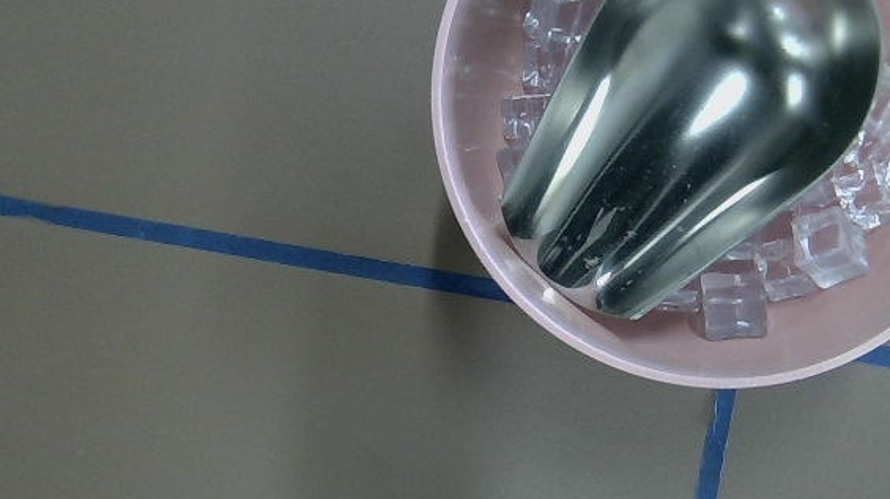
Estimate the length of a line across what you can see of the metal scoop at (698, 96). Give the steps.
Real span ≈ 9.8 cm
Opposite edges: (587, 34), (825, 169)
Apparent span = sqrt((825 - 587)^2 + (169 - 34)^2) = 274 px
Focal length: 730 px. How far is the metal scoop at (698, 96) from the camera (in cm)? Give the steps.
Distance = focal length * real span / apparent span = 730 * 9.8 / 274 = 26.1 cm
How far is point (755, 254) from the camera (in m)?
0.302
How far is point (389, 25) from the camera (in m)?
0.347
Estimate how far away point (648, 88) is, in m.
0.267
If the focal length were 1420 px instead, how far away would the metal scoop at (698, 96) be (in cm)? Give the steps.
Distance = focal length * real span / apparent span = 1420 * 9.8 / 274 = 50.8 cm
